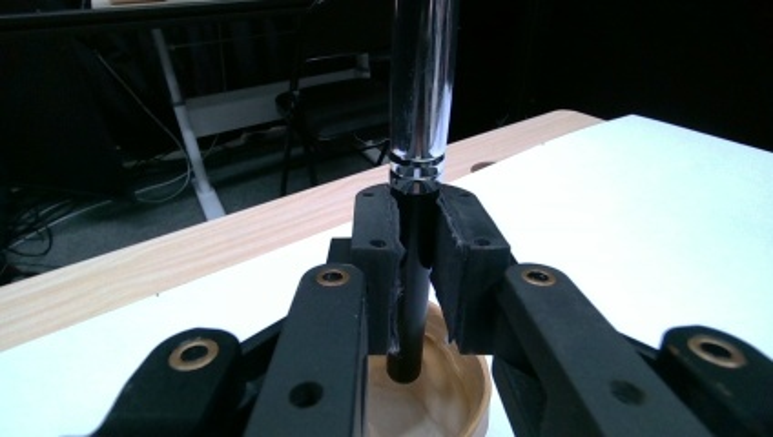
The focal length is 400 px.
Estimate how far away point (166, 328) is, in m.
0.243
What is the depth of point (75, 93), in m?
1.318
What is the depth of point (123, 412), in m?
0.048
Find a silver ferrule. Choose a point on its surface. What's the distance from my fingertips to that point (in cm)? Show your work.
Where the fingertips would meet: pixel (421, 225), depth ≈ 11.2 cm
Silver ferrule: pixel (411, 157), depth ≈ 9.3 cm
Ahead = object depth − fingertip depth = 9.3 − 11.2 = -1.9 cm
Right of the fingertips ≈ -0.4 cm
Down from the fingertips ≈ -1.6 cm
Total distance = √(ahead² + right² + down²) = √((-1.9)² + (-0.4)² + (-1.6)²) = 2.5 cm
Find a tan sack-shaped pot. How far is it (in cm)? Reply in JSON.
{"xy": [447, 396], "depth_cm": 16.3}
